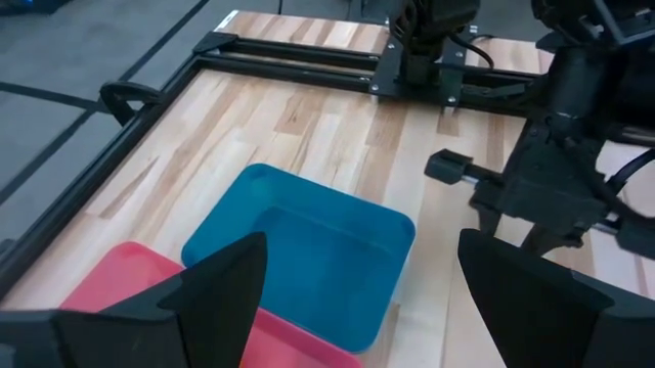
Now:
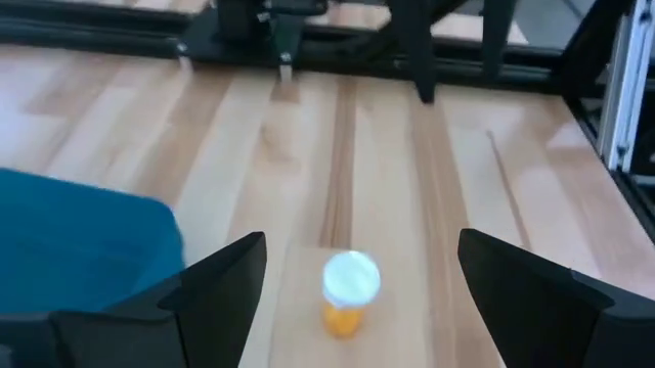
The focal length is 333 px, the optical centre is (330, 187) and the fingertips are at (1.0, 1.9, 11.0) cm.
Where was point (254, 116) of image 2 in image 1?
[426, 144]
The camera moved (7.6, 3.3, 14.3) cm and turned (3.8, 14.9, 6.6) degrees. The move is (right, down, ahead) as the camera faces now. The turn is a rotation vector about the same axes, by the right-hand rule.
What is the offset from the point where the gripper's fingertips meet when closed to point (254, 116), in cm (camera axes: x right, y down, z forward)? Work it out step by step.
In image 1: (426, 144)
Lens distortion: small
Without the rotation = (426, 144) rotated by (-3.8, -14.9, -6.6) degrees = (333, 162)
Parallax in x = 333 − 254 = 79 px
Pixels from centre = 333 − 330 = 3 px
Depth = (focal length × move right − pixels from centre × move ahead) / parallax = (333 × 7.6 − 3 × 14.3) / 79 = (2530.8 − 42.9) / 79 = 2487.9 / 79 = 31.5 cm
Right of the camera = (x − centre x) × depth / focal length = (254 − 330) × 31.5 / 333 = -7.2 cm
Down from the camera = (y − centre y) × depth / focal length = (116 − 187) × 31.5 / 333 = -6.7 cm
From the fingertips = (right, down, depth) − fingertips = (-7.2, -6.7, 31.5) − (1.0, 1.9, 11.0) = (-8.2, -8.6, 20.5) cm
Would closing now pinch that exact spot? no
